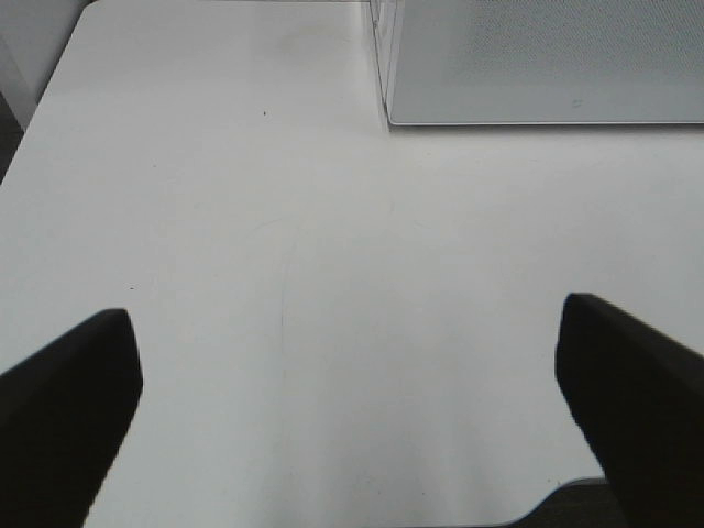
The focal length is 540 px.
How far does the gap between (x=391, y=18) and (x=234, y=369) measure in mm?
317

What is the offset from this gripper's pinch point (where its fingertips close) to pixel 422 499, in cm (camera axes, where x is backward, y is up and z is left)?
(-20.6, -12.4, -4.4)

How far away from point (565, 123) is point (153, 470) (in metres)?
0.466

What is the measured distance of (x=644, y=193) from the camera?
0.495m

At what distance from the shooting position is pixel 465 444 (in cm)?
34.8

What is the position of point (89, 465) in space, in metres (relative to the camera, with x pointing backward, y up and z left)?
(-0.101, -0.042, 0.048)

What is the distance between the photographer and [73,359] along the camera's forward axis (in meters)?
0.096

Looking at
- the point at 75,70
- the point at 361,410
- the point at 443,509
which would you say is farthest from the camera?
the point at 75,70

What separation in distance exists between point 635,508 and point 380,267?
340 mm

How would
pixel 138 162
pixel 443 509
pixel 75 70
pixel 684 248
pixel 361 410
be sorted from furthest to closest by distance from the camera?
1. pixel 75 70
2. pixel 138 162
3. pixel 684 248
4. pixel 361 410
5. pixel 443 509

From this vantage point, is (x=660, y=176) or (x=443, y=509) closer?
(x=443, y=509)

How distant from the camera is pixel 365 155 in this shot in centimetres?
51.8

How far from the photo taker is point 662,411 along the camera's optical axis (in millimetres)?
88

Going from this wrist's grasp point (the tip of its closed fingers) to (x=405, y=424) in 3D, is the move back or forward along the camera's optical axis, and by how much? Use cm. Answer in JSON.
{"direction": "forward", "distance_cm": 23.5}

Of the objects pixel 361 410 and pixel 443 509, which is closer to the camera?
pixel 443 509

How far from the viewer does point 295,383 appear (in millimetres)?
371

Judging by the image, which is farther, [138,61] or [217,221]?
[138,61]

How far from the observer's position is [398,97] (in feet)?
1.633

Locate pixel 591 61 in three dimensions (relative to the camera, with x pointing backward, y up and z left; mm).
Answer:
(-484, 158, -213)

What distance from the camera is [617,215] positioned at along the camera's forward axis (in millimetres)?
477

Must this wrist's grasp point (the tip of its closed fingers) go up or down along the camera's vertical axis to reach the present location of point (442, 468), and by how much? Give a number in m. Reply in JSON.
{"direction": "down", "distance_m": 0.110}

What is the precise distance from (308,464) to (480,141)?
0.343m

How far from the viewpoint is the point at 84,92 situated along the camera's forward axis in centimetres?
56.6

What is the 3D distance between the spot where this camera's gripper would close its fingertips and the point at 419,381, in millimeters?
267

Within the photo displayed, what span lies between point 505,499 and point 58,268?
360mm

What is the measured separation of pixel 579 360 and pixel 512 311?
30.9cm

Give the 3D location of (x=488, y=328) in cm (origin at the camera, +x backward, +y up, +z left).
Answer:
(-40.3, -6.6, -10.3)
